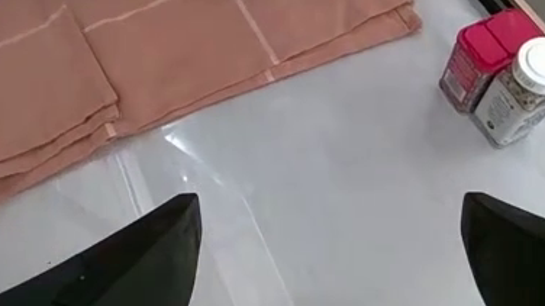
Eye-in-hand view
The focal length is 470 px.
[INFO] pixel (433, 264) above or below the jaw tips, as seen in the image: below
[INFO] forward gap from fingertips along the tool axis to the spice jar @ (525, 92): 10 inches
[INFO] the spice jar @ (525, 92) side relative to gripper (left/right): right
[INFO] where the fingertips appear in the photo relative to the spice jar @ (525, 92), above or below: below
